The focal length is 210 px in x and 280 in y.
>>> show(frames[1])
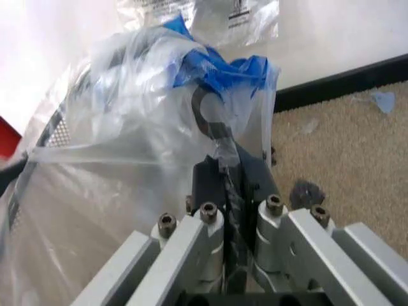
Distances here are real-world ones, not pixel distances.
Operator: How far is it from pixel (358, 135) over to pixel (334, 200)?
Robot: 0.132m
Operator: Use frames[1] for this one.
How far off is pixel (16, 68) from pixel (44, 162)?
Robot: 0.577m
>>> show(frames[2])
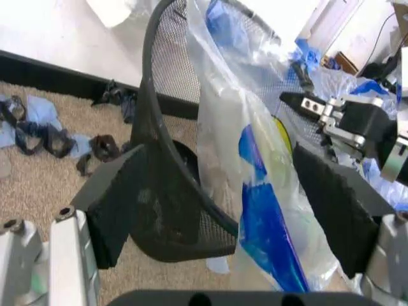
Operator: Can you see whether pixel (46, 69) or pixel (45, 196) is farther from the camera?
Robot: Pixel (46, 69)
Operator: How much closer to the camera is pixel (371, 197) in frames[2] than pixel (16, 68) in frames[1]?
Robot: 0.491m
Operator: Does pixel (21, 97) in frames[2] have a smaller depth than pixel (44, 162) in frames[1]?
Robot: No
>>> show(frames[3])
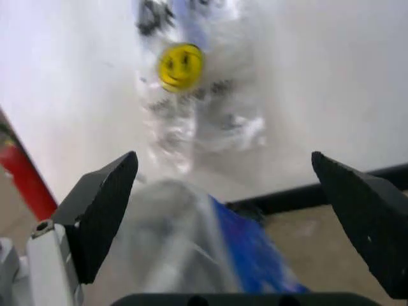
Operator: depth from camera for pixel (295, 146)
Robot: 0.491m
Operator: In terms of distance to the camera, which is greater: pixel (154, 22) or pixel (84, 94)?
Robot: Pixel (84, 94)
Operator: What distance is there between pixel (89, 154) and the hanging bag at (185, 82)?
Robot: 0.460m
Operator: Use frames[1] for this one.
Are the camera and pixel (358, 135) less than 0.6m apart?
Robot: Yes
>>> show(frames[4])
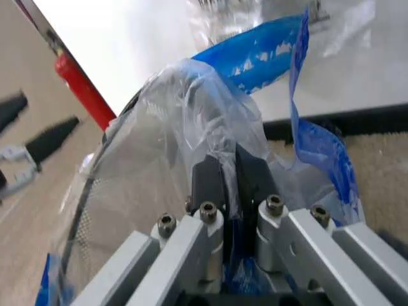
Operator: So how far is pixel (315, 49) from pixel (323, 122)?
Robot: 0.171m
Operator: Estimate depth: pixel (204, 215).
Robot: 0.086m
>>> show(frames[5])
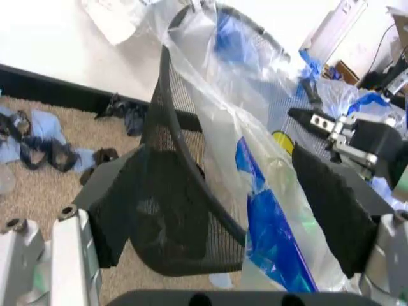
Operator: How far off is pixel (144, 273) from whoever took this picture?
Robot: 0.375m
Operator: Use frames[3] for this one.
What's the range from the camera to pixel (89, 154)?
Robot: 0.718m
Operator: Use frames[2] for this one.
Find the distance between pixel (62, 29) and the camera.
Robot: 0.397m
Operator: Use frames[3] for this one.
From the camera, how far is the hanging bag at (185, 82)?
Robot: 0.451m
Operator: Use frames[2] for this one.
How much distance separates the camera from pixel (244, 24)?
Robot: 0.271m
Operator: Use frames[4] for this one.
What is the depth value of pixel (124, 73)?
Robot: 0.706m
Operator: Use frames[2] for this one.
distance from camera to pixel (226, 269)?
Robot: 0.460m
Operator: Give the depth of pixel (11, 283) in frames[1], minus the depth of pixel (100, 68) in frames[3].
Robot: -0.413m
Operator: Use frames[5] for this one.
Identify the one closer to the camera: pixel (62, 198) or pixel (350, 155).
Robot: Pixel (350, 155)
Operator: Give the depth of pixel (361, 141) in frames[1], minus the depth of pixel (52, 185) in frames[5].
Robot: 0.058m
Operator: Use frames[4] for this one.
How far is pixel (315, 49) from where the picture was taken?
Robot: 0.332m
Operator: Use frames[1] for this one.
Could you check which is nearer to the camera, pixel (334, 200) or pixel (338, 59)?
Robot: Pixel (334, 200)
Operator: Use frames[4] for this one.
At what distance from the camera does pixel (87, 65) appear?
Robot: 0.783m
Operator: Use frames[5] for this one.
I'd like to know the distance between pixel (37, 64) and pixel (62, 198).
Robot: 0.206m
